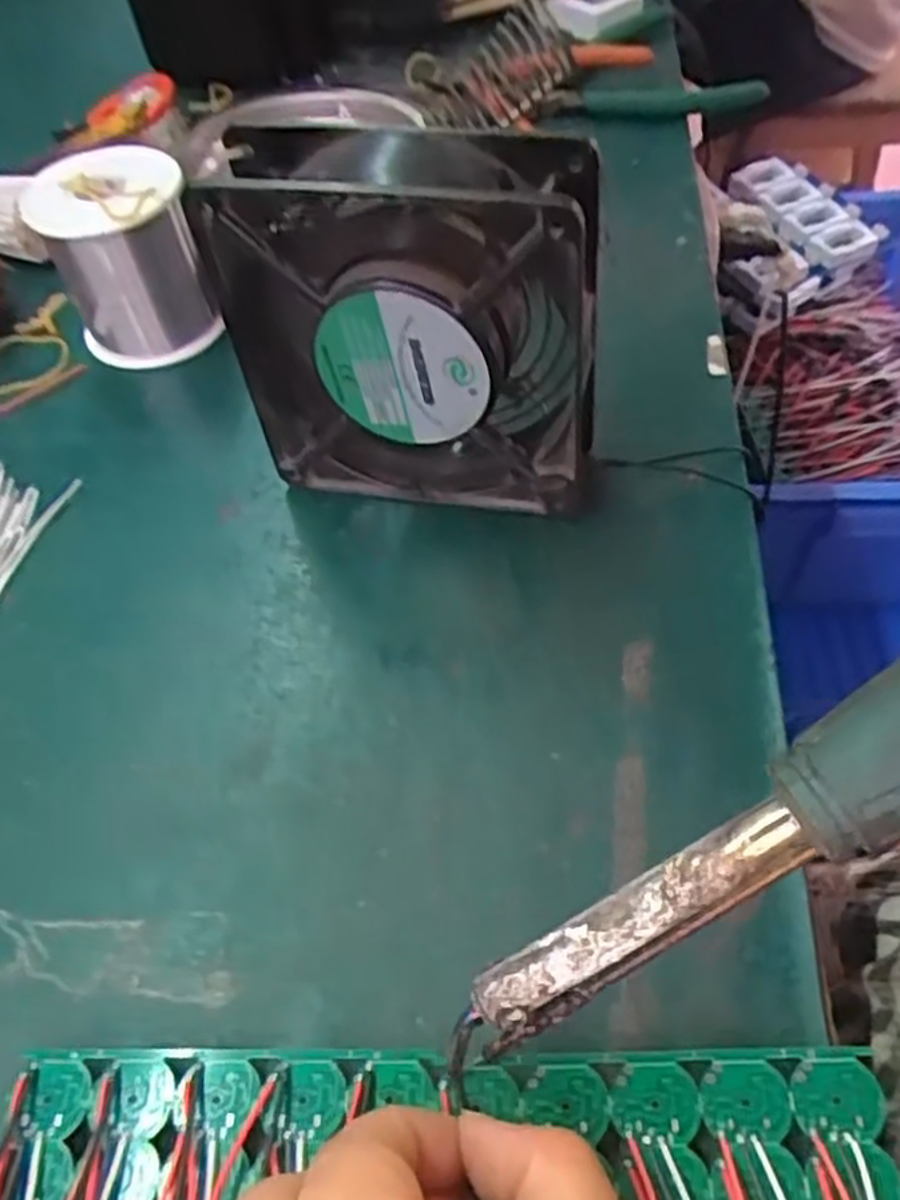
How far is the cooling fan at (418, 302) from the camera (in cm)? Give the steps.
Edges: (316, 92), (316, 489)
Physical size ~ 13.6 cm
Size in pixels = 489 - 92 = 397 px
Focal length ~ 900 px
Depth = focal length * physical size / size in pixels = 900 * 13.6 / 397 = 30.8 cm
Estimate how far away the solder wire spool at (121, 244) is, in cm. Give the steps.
Edges: (88, 151), (150, 370)
Physical size ~ 10.1 cm
Size in pixels = sqrt((150 - 88)**2 + (370 - 151)**2) = 228 px
Depth = focal length * physical size / size in pixels = 900 * 10.1 / 228 = 39.9 cm
